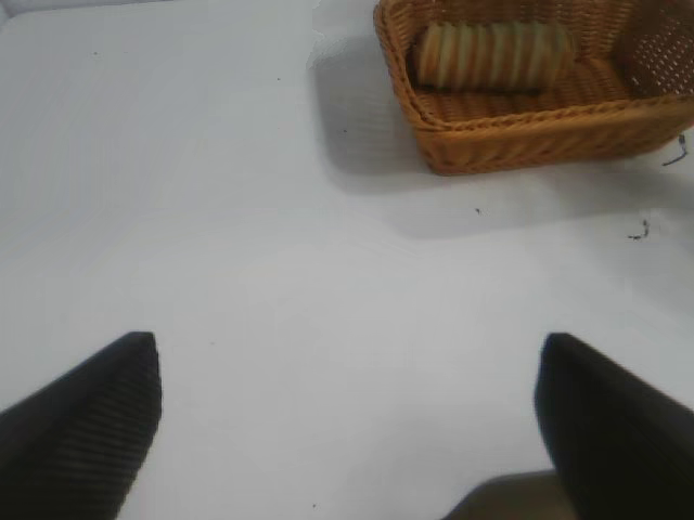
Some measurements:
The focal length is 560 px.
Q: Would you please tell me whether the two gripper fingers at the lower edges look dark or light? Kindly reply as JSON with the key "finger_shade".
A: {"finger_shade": "dark"}
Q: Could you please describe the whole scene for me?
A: The view looks down on a mostly bare white surface with a few small dark marks. A woven container with a ribbed item inside sits toward the upper right. Two blurry gripper fingers show at the lower left and right, and part of a brownish rounded shape is visible at the bottom edge.
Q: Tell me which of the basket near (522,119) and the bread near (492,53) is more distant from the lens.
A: The bread
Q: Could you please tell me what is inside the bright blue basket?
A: The basket is actually brown rather than blue, and it holds a ribbed, yellowish-brown item that looks like bread.
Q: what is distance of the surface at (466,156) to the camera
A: 41.3 cm
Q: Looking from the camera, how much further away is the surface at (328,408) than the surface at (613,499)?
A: 24.1 cm
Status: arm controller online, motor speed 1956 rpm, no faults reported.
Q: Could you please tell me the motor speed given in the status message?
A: The reported motor speed is 1956 rpm.
